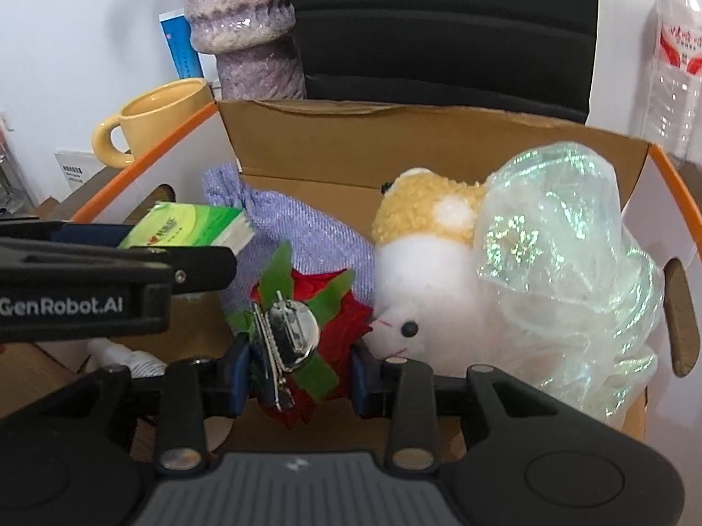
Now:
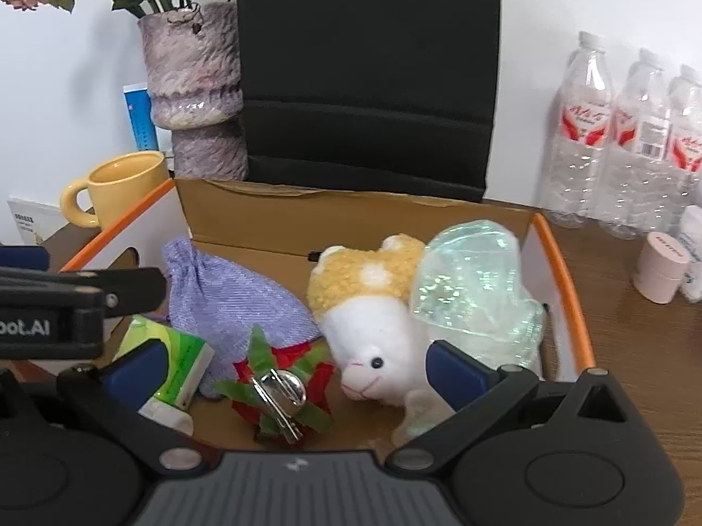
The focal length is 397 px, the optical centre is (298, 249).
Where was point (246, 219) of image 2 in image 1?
[305, 146]
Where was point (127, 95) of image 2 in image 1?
[164, 24]
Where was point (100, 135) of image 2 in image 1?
[142, 74]
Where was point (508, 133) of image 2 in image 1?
[599, 55]
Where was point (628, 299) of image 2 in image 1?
out of view
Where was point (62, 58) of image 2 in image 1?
[94, 0]
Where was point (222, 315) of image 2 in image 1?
hidden
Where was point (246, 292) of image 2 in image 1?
[307, 233]
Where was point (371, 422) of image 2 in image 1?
hidden
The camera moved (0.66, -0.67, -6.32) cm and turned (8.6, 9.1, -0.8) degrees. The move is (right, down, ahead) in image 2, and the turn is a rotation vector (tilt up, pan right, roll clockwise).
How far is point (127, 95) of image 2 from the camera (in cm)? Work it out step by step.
Same point in image 1: (164, 24)
Lens distortion: too large to triangulate
Estimated depth ≈ 48.9 cm
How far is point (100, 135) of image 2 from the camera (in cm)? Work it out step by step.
Same point in image 1: (142, 74)
Lens distortion: too large to triangulate
Estimated depth ≈ 69.0 cm
